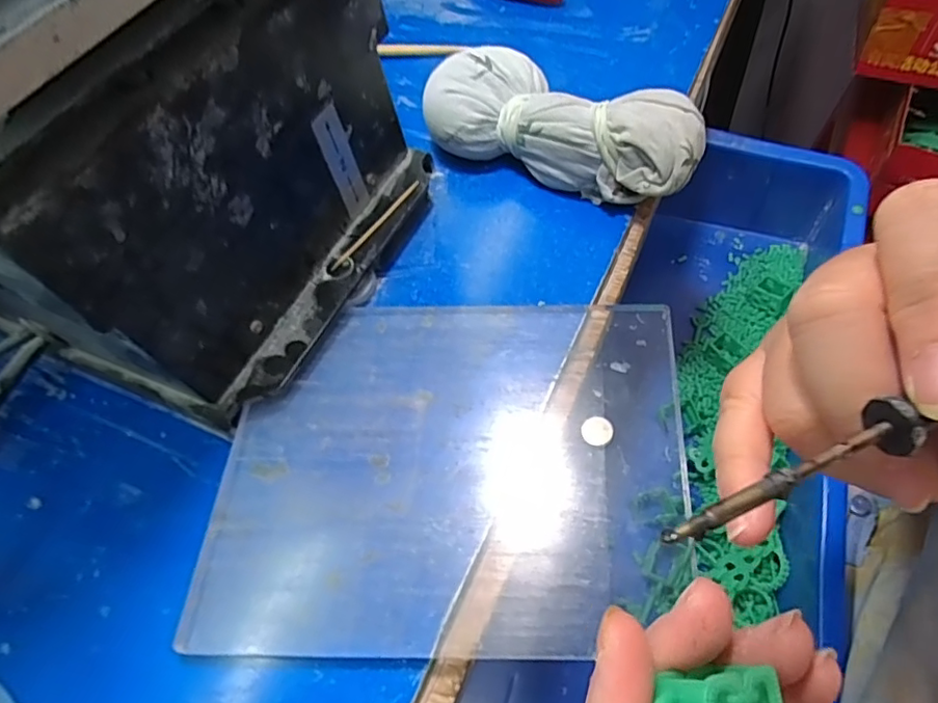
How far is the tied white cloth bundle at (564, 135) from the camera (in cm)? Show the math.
Opposite edges: (422, 94), (698, 165)
Physical size ≈ 13.8 cm
Apparent size = √((698 − 422)² + (165 − 94)²) = 285 px
Focal length ≈ 590 px
Distance = focal length × physical size / apparent size = 590 × 13.8 / 285 = 28.6 cm
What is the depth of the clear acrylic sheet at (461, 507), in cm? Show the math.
Opposite edges: (218, 487), (688, 487)
Physical size ≈ 17.7 cm
Apparent size = 688 − 218 = 470 px
Distance = focal length × physical size / apparent size = 590 × 17.7 / 470 = 22.2 cm
